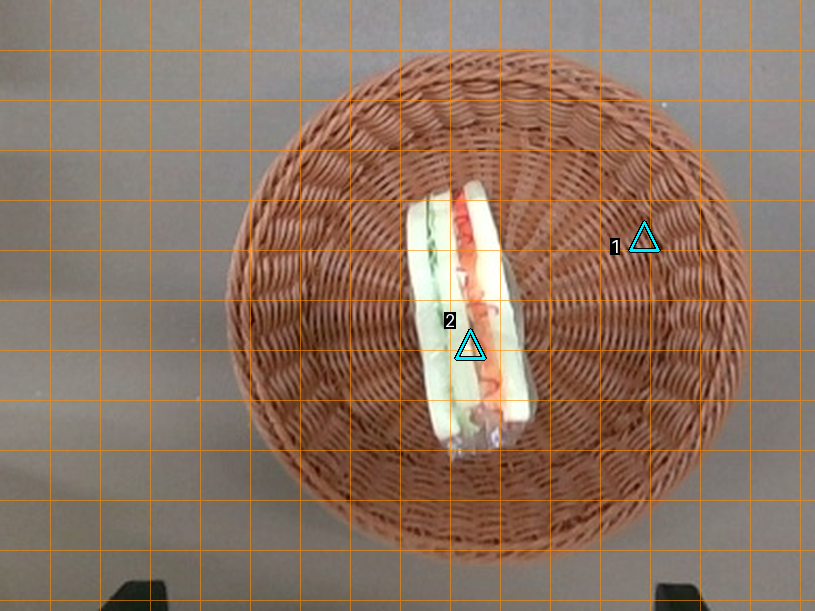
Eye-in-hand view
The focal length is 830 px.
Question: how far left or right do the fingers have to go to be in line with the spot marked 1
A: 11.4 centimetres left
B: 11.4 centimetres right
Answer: B: 11.4 centimetres right

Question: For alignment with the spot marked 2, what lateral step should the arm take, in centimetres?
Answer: 0.9 centimetres right.

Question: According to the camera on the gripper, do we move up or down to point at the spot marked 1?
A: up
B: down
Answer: A: up

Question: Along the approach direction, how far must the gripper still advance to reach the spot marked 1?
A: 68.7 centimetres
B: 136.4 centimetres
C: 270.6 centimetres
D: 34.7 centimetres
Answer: D: 34.7 centimetres

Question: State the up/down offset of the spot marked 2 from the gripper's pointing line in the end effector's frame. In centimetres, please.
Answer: 0.4 centimetres up.

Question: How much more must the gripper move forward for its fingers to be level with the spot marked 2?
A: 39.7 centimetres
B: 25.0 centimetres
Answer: B: 25.0 centimetres

